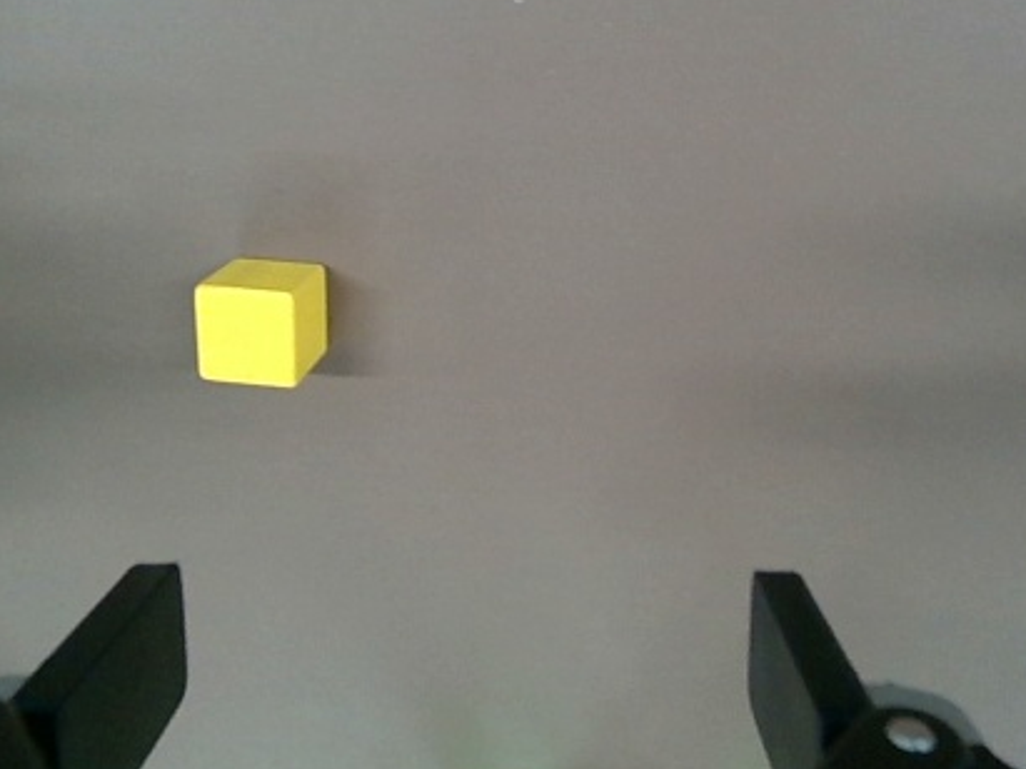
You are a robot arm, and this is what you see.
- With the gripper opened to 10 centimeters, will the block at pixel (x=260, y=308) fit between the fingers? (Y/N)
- Y
